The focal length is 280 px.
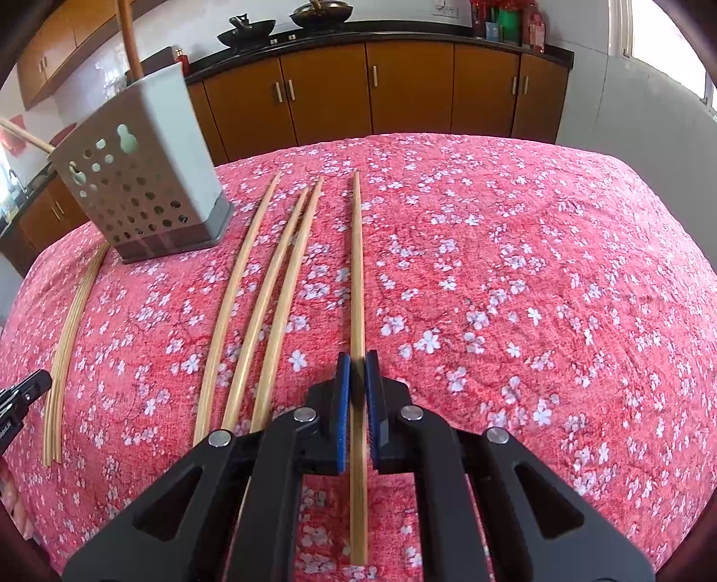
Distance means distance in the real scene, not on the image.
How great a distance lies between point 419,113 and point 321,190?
122.8 centimetres

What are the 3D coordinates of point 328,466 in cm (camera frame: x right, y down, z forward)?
(-0.8, 4.6, 6.1)

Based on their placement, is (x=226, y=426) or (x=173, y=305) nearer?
(x=226, y=426)

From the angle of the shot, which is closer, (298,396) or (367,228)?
(298,396)

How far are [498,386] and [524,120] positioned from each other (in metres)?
1.63

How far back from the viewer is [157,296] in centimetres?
16.4

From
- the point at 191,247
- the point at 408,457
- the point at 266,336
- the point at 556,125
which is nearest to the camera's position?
the point at 408,457

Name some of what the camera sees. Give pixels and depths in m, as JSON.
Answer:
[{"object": "single chopstick", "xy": [357, 278], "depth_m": 0.155}]

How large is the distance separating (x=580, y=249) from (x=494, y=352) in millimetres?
128

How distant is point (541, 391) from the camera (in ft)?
0.35

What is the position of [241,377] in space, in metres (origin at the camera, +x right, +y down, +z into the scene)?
(-0.057, 0.042, 0.122)

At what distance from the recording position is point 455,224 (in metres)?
0.18

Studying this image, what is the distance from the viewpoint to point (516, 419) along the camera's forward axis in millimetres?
101

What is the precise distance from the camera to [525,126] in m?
1.13

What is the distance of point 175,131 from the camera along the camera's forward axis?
0.416 feet

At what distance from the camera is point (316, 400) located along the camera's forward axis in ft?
0.28

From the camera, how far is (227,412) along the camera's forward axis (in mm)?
111

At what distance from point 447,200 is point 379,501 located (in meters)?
0.20
